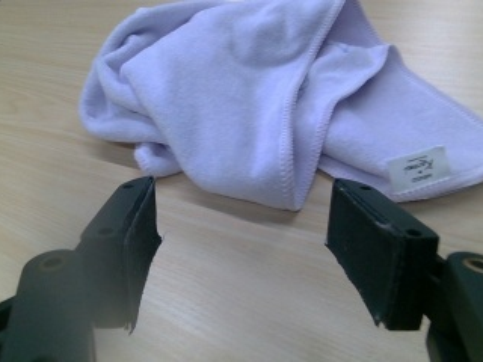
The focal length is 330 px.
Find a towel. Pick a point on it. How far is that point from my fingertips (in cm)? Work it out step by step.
Where the fingertips would meet: at (239, 199), depth ≈ 11.2 cm
Towel: at (257, 97), depth ≈ 19.7 cm
Forward = object depth - fingertip depth = 19.7 - 11.2 = 8.5 cm
Right of the fingertips ≈ 1.7 cm
Down from the fingertips ≈ -5.6 cm
Straight-line distance = sqrt(forward^2 + right^2 + down^2) = sqrt(8.5^2 + 1.7^2 + (-5.6)^2) = 10.3 cm
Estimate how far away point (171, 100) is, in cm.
19.7
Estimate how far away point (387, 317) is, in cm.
7.3
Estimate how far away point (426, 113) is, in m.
0.205
